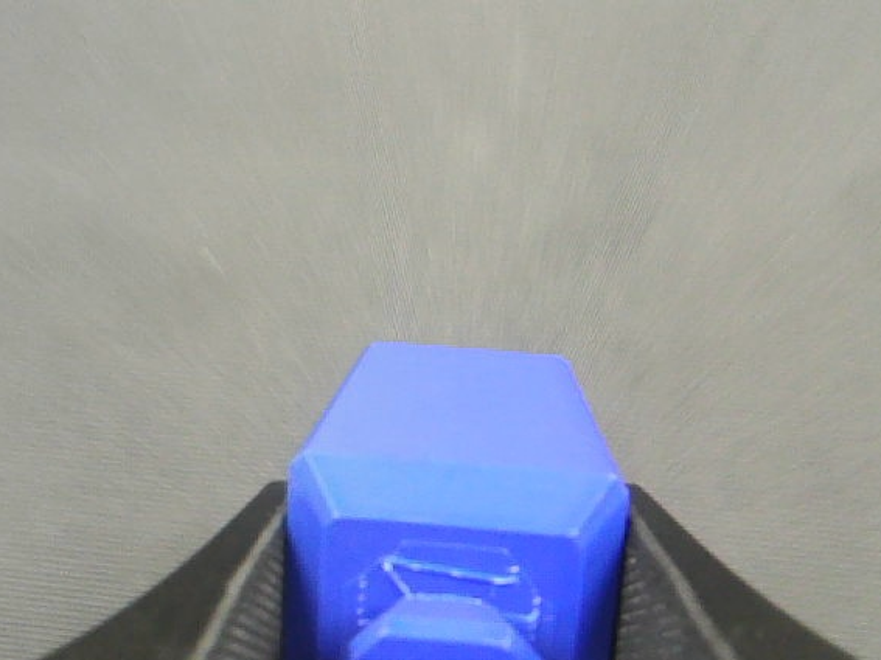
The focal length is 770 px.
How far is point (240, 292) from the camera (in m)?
0.350
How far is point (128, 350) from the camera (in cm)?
34.5
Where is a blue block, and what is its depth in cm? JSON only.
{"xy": [459, 497], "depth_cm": 10.0}
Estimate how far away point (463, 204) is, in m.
0.355
